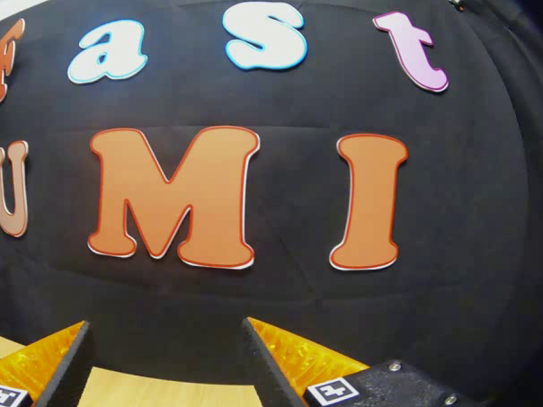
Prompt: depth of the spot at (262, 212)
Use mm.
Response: About 582 mm from the camera.

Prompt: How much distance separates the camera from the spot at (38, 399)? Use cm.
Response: Close to 5 cm.

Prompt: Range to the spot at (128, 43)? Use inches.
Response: Roughly 23 in.

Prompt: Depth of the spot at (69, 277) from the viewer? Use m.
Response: 0.55 m.

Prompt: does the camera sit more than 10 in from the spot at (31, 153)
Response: Yep.

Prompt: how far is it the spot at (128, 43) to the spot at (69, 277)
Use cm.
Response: My estimate is 72 cm.

